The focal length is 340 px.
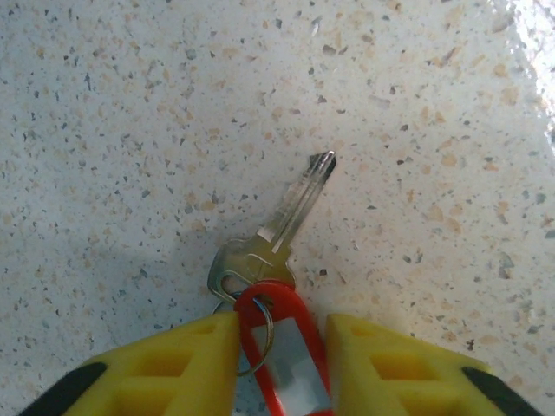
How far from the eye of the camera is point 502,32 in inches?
2.98

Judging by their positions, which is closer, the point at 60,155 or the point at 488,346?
the point at 488,346

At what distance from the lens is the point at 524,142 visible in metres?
0.077

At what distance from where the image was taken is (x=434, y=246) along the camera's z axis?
8.4cm

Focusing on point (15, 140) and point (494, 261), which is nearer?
point (494, 261)

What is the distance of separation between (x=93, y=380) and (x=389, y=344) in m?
0.058

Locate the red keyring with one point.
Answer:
[283, 364]

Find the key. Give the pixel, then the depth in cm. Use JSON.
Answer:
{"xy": [283, 221], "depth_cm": 9.5}

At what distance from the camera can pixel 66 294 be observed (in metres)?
0.121

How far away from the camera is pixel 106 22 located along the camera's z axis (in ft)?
0.345

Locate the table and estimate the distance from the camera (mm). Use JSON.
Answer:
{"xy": [130, 104], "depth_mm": 105}

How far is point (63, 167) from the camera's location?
0.116 meters

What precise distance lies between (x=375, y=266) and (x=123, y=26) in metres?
0.104

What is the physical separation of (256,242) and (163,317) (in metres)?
0.042

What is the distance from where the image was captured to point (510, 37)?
0.248 feet

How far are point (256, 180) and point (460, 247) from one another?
0.056m

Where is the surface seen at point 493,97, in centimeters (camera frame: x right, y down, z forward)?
(5.0, -2.6, 7.7)

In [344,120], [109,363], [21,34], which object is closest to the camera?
[109,363]

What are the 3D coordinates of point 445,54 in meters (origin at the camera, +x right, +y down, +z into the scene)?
(0.040, -0.036, 0.079)

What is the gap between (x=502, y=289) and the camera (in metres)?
0.081
